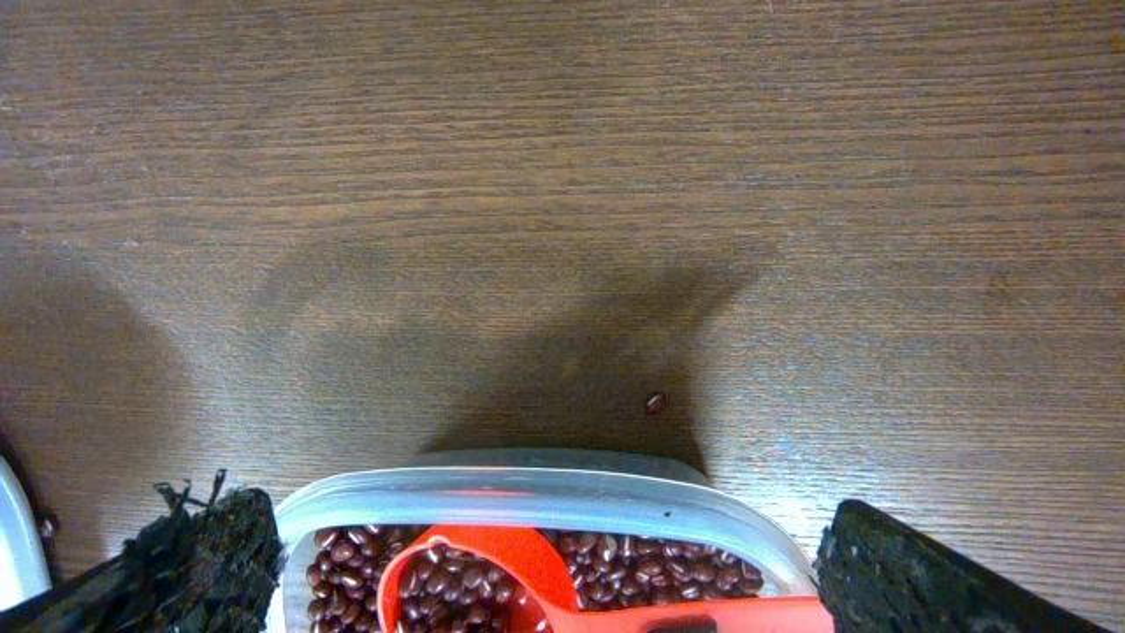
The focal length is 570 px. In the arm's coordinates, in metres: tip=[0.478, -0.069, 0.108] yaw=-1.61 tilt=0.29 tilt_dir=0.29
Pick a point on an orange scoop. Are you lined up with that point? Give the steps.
Orange scoop: pixel (517, 547)
Going straight down, the gripper lands at: (589, 363)
Offset right in the picture ≈ -0.017 m
Offset up in the picture ≈ -0.040 m
Picture right, in the arm's axes = (cos(yaw), sin(yaw)) = (cos(-1.61), sin(-1.61)) = (-0.039, -0.999)
Picture up, in the arm's axes = (-sin(yaw), cos(yaw)) = (0.999, -0.039)
Move = offset right × picture right + offset up × picture up = -0.017 × (-0.039, -0.999) + (-0.040) × (0.999, -0.039) = (-0.039, 0.019) m
New position = tip + move = (0.478, -0.069) + (-0.039, 0.019) = (0.439, -0.050) m
Length of the move = √((-0.039)² + 0.019²) = 0.043 m
Lined up (within 0.02 m)? 0.043 ≥ 0.02, so no
